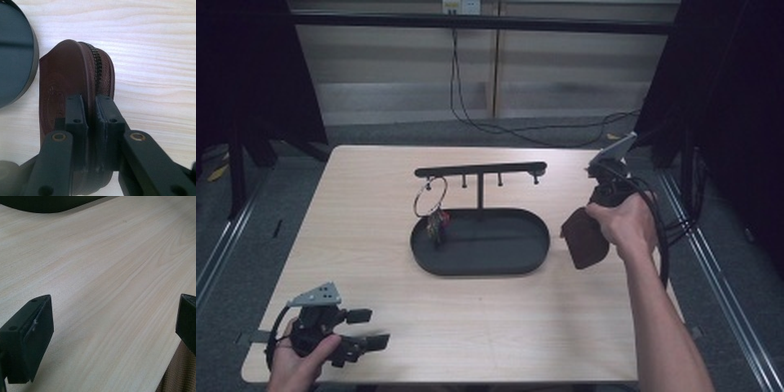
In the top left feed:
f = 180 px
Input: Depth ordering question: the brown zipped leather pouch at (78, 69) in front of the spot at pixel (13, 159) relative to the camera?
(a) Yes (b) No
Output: a
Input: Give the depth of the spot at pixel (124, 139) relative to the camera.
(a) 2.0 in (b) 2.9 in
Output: b
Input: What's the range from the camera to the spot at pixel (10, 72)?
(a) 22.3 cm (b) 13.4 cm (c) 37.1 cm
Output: a
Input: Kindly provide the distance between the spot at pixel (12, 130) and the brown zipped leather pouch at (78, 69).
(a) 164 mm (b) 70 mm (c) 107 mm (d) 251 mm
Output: a
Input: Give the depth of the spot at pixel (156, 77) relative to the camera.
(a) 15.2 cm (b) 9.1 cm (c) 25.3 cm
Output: c
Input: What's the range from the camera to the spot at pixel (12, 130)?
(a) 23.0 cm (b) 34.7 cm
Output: a
